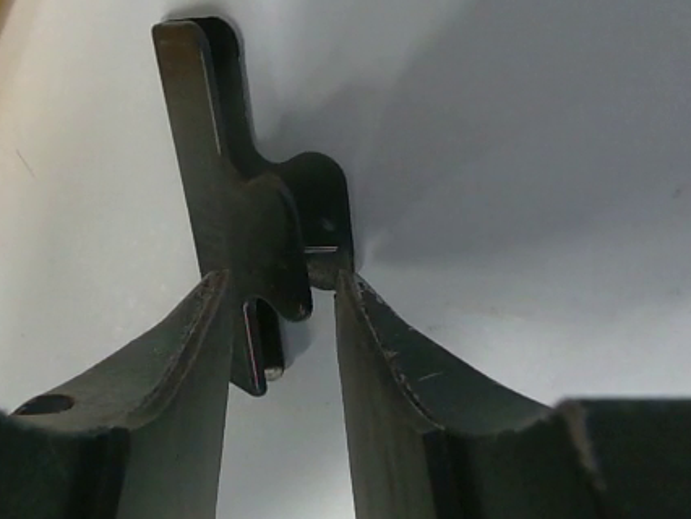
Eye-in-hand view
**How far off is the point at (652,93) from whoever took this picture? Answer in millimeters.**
120 millimeters

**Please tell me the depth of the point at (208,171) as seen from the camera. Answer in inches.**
6 inches

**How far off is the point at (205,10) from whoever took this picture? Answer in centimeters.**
14 centimeters

